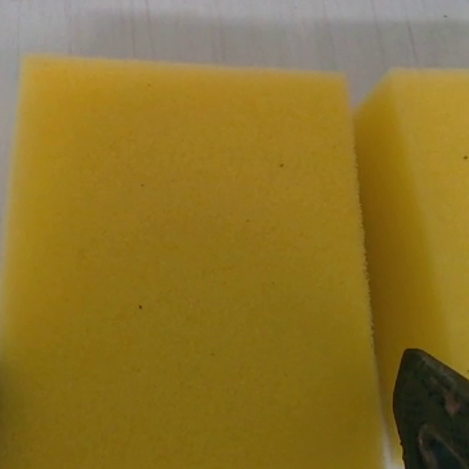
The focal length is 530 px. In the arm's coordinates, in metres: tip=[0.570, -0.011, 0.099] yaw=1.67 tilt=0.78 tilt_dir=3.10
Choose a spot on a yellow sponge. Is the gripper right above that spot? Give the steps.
Yellow sponge: pixel (186, 356)
Where the gripper would land: (198, 380)
Error right in the picture ~ -0.003 m
Error up in the picture ~ 0.004 m
Picture right, in the arm's axes = (cos(yaw), sin(yaw)) = (cos(1.67), sin(1.67)) = (-0.099, 0.995)
Picture up, in the arm's axes = (-sin(yaw), cos(yaw)) = (-0.995, -0.099)
Move = error right * picture right + error up * picture up = -0.003 * (-0.099, 0.995) + 0.004 * (-0.995, -0.099) = (-0.004, -0.003) m
New position = tip + move = (0.570, -0.011) + (-0.004, -0.003) = (0.566, -0.014) m
Distance to move = sqrt((-0.004)**2 + (-0.003)**2) = 0.005 m
Lined up (within 0.02 m)? 0.005 < 0.02, so yes
